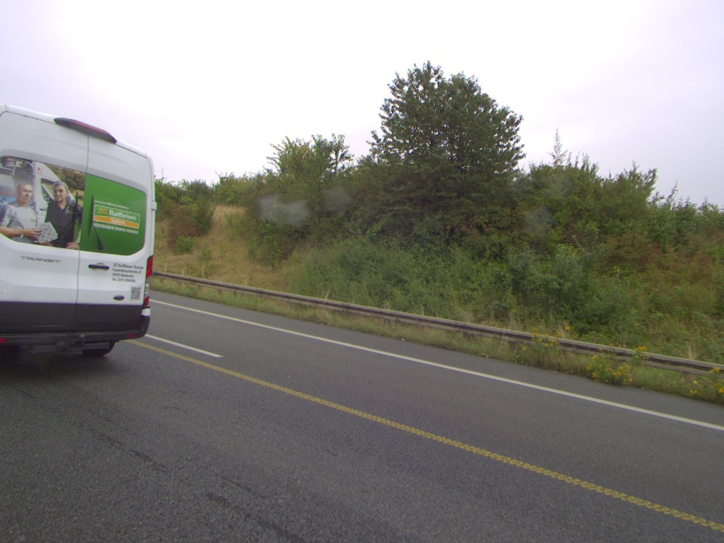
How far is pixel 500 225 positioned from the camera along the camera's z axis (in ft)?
62.3

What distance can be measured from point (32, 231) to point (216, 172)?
1667 inches

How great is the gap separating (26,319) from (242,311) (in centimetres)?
1097

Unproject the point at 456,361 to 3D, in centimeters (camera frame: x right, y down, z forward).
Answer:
(216, 198, 1012)

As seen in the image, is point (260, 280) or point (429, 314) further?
point (260, 280)

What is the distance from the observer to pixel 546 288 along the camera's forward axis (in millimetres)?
15635

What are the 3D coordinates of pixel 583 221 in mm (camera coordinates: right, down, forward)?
(9338, -2046, 18732)

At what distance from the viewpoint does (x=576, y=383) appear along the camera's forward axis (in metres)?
9.30

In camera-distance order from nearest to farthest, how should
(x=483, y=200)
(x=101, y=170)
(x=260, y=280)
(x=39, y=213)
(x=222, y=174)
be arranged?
(x=39, y=213)
(x=101, y=170)
(x=483, y=200)
(x=260, y=280)
(x=222, y=174)

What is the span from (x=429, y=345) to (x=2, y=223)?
10.0m

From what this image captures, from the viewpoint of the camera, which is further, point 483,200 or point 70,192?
point 483,200

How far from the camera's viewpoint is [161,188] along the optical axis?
5.61 m

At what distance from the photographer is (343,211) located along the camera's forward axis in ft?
86.9

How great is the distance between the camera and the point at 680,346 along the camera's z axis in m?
12.0

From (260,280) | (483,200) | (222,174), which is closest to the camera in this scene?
(483,200)

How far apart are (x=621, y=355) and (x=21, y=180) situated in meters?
11.7

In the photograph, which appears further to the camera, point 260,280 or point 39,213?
point 260,280

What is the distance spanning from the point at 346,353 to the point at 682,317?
11.6 meters

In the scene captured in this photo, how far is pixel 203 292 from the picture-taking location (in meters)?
18.7

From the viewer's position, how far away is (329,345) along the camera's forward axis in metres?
10.3

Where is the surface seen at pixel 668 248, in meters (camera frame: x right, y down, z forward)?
(12.25, -0.87, 17.71)

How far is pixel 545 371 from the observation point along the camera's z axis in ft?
34.3

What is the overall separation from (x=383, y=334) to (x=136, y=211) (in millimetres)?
9269
